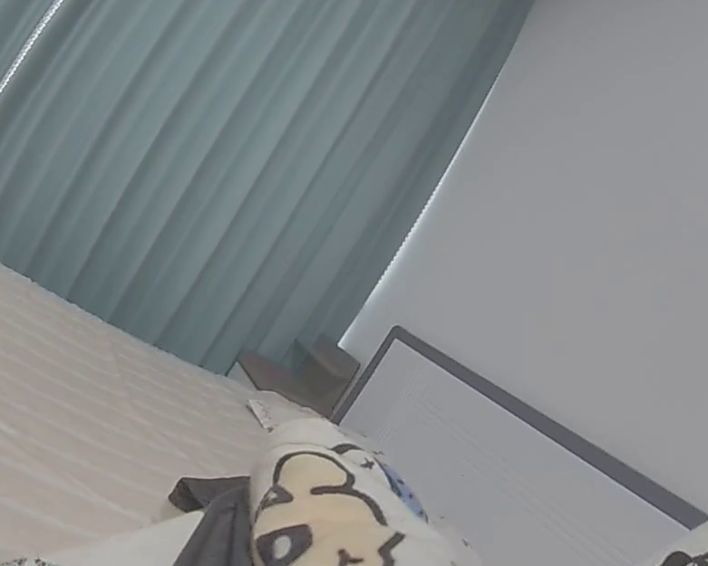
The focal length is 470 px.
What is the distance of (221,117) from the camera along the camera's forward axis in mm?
1574

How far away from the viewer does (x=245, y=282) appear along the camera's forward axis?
178.3 centimetres

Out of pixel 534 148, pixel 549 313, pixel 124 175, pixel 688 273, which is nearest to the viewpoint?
pixel 688 273

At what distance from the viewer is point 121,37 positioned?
1.341 m

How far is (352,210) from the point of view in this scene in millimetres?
1916

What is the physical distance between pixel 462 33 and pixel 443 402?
1.563m

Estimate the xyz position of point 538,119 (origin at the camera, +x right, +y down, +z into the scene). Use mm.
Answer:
(722, -609, 1726)

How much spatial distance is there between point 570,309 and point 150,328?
55.34 inches

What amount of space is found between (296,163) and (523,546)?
1.438 m

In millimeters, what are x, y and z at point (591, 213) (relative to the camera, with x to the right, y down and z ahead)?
(718, -198, 1361)

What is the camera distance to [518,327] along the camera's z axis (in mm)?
1372

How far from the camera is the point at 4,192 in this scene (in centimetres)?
128.3

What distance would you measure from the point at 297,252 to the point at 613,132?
121.0 cm

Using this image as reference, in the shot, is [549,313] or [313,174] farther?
[313,174]

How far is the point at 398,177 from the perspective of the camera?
6.444ft

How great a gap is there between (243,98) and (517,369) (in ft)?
4.196

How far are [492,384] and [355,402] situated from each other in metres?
0.542

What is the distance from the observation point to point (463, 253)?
171.7 centimetres

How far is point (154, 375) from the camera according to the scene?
1154 mm

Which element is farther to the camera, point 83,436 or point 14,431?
point 83,436

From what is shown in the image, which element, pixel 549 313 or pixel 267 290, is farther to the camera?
pixel 267 290

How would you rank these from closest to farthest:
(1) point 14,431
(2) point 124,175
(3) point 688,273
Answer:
(1) point 14,431
(3) point 688,273
(2) point 124,175

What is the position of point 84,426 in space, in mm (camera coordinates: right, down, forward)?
(-462, 263, 719)
